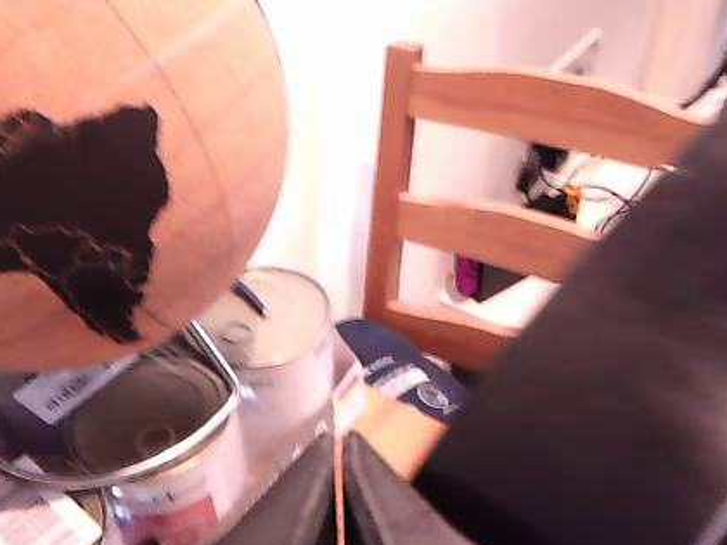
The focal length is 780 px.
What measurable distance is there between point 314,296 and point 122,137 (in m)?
0.266

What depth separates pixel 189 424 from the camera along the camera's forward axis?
45.4 centimetres

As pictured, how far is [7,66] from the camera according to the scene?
270 mm

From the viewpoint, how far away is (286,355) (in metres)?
0.497

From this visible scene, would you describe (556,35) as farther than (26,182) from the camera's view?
Yes

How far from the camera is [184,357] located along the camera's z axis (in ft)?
1.629

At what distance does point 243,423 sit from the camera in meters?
0.495

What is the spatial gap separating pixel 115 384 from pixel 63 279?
0.194 metres

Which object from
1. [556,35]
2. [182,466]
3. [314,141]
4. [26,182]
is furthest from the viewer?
[556,35]

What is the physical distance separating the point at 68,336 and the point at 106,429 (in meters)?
0.146

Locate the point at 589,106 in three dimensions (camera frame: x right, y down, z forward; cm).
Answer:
(18.7, -13.9, 67.2)

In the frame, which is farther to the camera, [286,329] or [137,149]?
[286,329]

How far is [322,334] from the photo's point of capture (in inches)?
20.20

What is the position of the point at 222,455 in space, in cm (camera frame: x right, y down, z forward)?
(-8.3, 10.9, 45.9)

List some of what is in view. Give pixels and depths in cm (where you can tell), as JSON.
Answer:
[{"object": "wooden chair", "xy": [495, 232], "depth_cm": 77.1}, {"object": "lid", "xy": [646, 364]}, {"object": "cork globe", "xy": [4, 104], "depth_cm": 27.2}]

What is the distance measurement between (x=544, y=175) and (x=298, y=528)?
52.15 inches

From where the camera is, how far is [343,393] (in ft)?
1.855

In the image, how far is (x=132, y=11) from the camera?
286 millimetres
